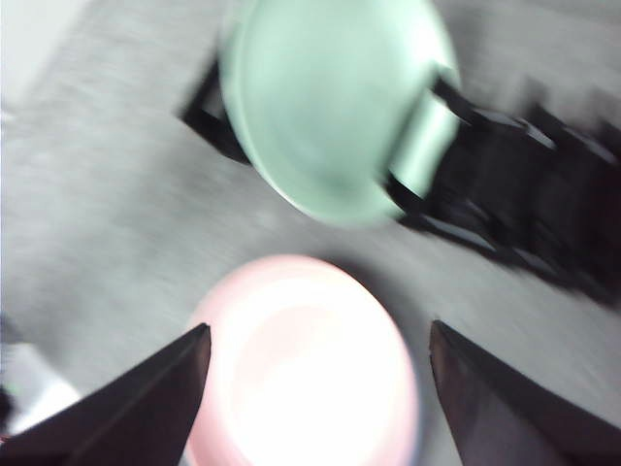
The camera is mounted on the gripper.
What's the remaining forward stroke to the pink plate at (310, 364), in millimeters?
around 199 mm

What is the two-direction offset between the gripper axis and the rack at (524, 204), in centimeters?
right 14.9 cm, down 2.5 cm

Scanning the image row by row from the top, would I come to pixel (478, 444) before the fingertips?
no

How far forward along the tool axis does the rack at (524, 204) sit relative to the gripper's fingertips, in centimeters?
around 20.0 cm

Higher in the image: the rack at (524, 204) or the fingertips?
the rack at (524, 204)

